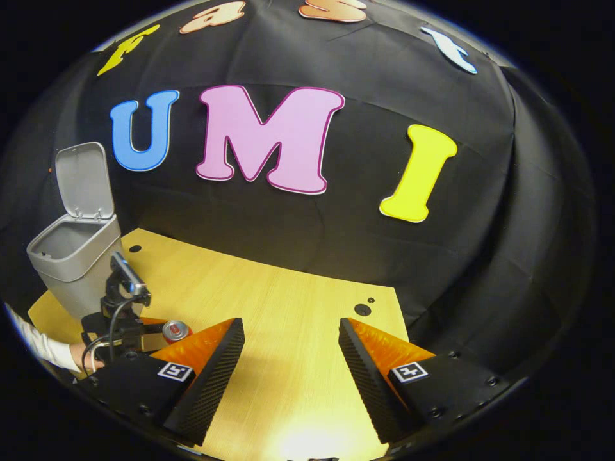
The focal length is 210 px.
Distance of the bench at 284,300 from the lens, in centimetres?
It's roughly 56.5 cm from the lens.

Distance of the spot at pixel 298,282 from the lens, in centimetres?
It's roughly 65.8 cm from the lens.

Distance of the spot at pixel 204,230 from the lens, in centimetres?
It's roughly 62.9 cm from the lens.

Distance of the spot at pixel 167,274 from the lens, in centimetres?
It's roughly 53.5 cm from the lens.

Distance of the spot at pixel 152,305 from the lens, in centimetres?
It's roughly 40.6 cm from the lens.

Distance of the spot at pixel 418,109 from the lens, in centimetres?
It's roughly 35.2 cm from the lens.

